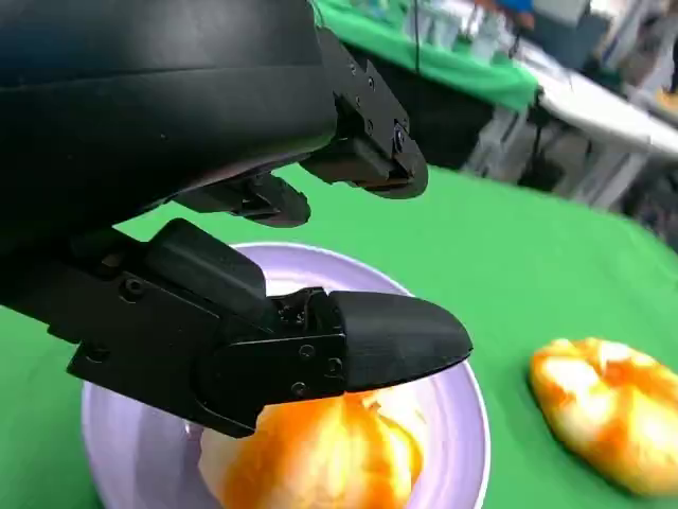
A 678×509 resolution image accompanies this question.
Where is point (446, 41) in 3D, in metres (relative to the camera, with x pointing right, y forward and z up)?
(0.199, 0.811, 0.421)

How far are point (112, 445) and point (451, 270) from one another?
0.931 feet

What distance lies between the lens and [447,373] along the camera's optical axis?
9.92 inches

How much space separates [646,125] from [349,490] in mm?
1289

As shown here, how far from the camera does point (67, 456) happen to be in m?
0.17

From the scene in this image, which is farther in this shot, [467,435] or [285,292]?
[285,292]

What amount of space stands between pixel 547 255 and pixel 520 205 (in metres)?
0.11

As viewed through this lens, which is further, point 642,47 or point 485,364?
point 642,47

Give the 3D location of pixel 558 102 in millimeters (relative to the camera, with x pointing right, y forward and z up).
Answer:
(482, 931, 348)

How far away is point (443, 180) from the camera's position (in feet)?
1.72

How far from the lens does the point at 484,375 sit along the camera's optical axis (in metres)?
0.28

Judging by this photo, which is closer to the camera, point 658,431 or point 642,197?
point 658,431

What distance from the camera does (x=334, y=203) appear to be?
1.325ft

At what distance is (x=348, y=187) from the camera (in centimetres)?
43.9

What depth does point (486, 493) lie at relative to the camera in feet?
0.71

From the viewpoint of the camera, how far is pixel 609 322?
14.84 inches

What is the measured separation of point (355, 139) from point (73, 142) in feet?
0.26
